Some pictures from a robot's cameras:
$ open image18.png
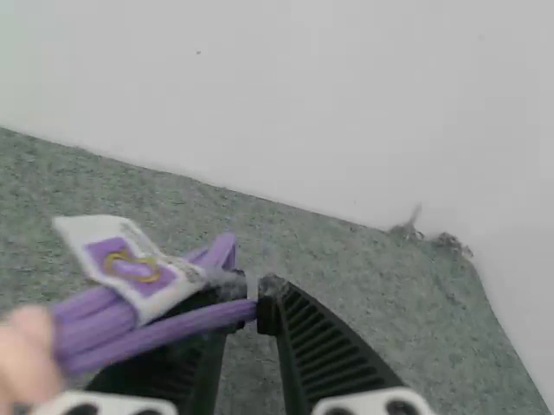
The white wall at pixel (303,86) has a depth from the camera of 36.7 cm.
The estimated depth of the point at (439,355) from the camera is 39.9 cm.
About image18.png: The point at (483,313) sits 48.4 cm from the camera.
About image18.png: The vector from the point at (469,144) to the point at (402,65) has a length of 14.0 cm.
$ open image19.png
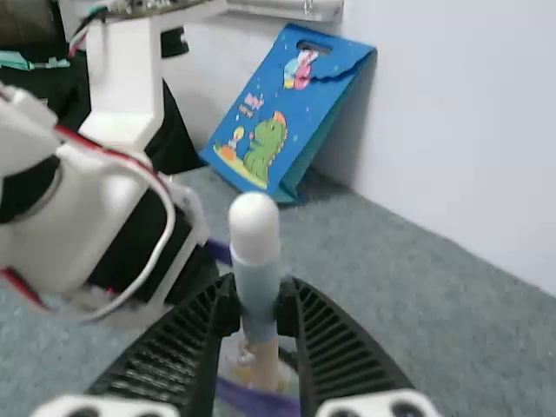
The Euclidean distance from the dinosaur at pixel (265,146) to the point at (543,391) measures 42.9 cm.
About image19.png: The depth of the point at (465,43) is 43.1 cm.
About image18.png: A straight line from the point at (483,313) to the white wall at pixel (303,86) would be 35.4 cm long.
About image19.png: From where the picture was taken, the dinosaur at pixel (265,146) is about 57.9 cm away.
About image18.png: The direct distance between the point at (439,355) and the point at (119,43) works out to 41.4 cm.
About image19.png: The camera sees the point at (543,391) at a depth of 32.1 cm.
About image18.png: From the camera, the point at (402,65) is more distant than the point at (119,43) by 5.1 cm.
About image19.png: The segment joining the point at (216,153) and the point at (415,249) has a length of 34.8 cm.
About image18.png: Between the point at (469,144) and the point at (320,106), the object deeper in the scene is the point at (469,144).
